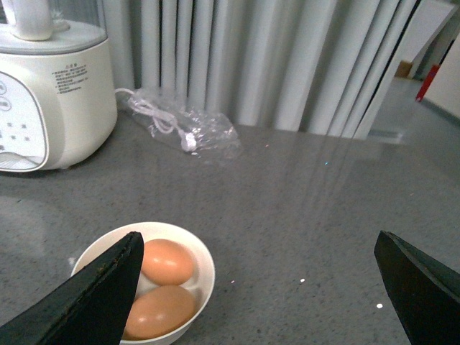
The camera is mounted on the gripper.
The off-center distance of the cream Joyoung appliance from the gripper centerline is 219 mm left.
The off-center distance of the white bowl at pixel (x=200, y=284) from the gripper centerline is 37 mm left.
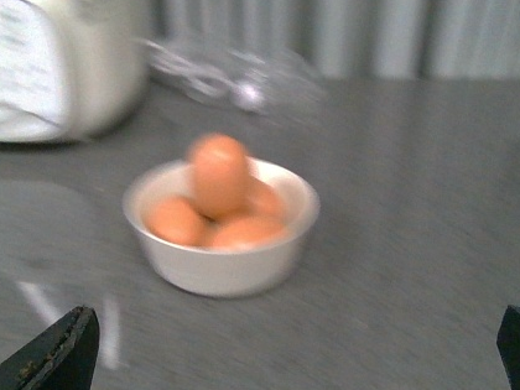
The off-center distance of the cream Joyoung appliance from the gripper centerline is 207 mm left.
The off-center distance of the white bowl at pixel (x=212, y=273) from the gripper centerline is 31 mm left.
